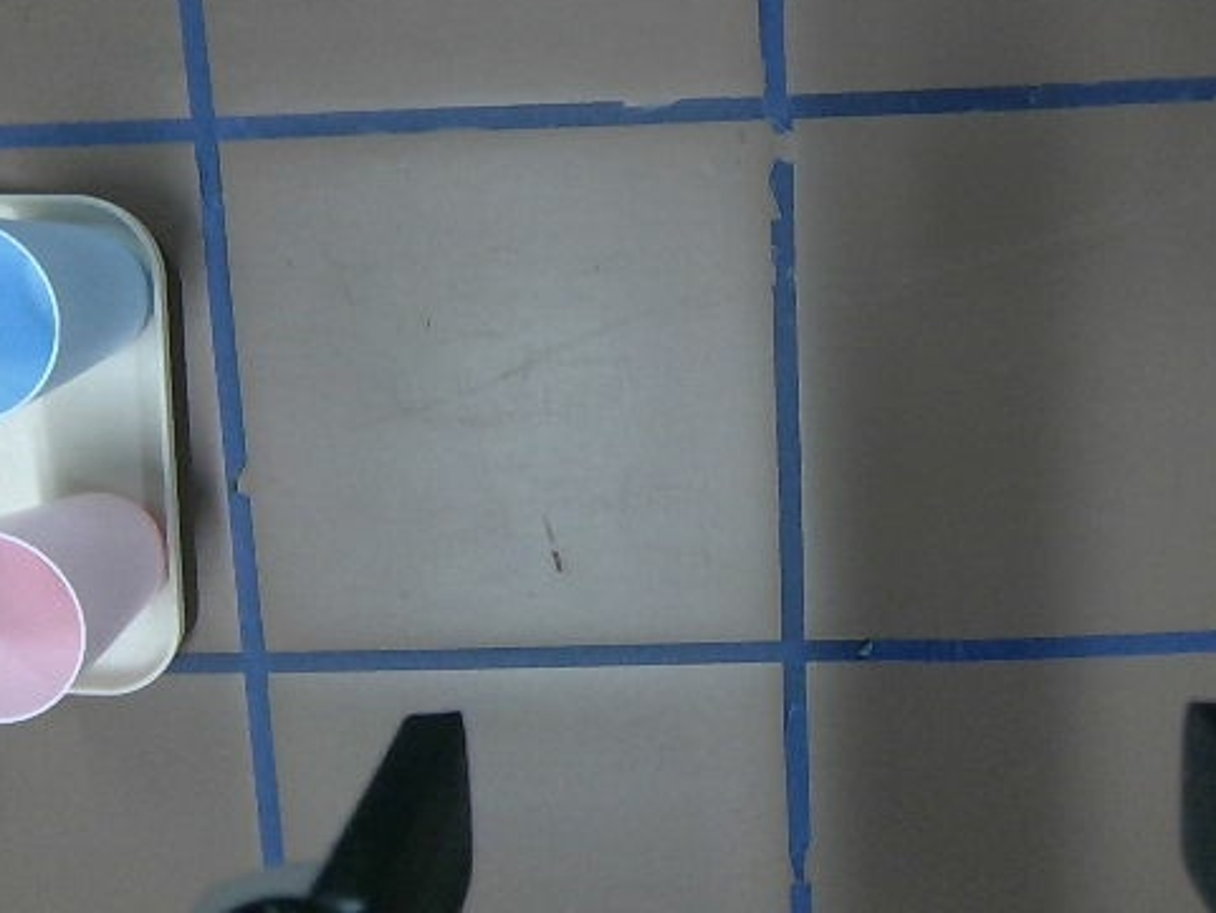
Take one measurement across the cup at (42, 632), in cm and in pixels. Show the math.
Physical size ≈ 7.1 cm
Edges: (10, 516), (61, 696)
Size in pixels = √((61 - 10)² + (696 - 516)²) = 187 px
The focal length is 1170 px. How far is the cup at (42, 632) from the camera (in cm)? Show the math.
Depth = focal length · physical size / size in pixels = 1170 · 7.1 / 187 = 44.4 cm
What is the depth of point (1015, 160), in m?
0.483
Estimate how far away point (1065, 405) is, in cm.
49.7
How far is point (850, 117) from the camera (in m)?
0.482
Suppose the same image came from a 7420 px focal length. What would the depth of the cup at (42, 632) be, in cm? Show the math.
Depth = focal length · physical size / size in pixels = 7420 · 7.1 / 187 = 281.7 cm
